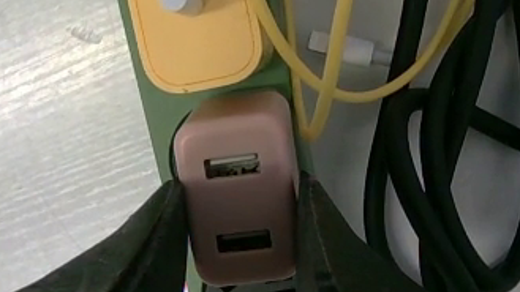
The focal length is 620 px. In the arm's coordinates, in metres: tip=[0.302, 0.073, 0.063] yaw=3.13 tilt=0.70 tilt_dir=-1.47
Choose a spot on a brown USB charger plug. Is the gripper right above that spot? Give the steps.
Brown USB charger plug: at (236, 155)
Spot straight below the gripper: (242, 197)
Error right in the image ≈ 0.000 m
Error up in the image ≈ 0.013 m
Image right, in the arm's axes = (cos(yaw), sin(yaw)) = (cos(3.13), sin(3.13)) = (-1.000, 0.012)
Image up, in the arm's axes = (-sin(yaw), cos(yaw)) = (-0.012, -1.000)
Move = error right * image right + error up * image up = 0.000 * (-1.000, 0.012) + 0.013 * (-0.012, -1.000) = (0.000, -0.013) m
Goal = tip + move = (0.302, 0.073) + (0.000, -0.013) = (0.302, 0.060) m
Distance to move = sqrt(0.000^2 + (-0.013)^2) = 0.013 m
Lined up (within 0.02 m)? 0.013 < 0.02, so yes
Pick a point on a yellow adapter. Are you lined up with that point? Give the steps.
Yellow adapter: at (207, 51)
Spot straight below the gripper: (242, 197)
Error right in the image ≈ -0.005 m
Error up in the image ≈ 0.036 m
Image right, in the arm's axes = (cos(yaw), sin(yaw)) = (cos(3.13), sin(3.13)) = (-1.000, 0.012)
Image up, in the arm's axes = (-sin(yaw), cos(yaw)) = (-0.012, -1.000)
Move = error right * image right + error up * image up = -0.005 * (-1.000, 0.012) + 0.036 * (-0.012, -1.000) = (0.005, -0.036) m
Goal = tip + move = (0.302, 0.073) + (0.005, -0.036) = (0.307, 0.037) m
Distance to move = sqrt(0.005^2 + (-0.036)^2) = 0.036 m
Lined up (within 0.02 m)? 0.036 >= 0.02, so no
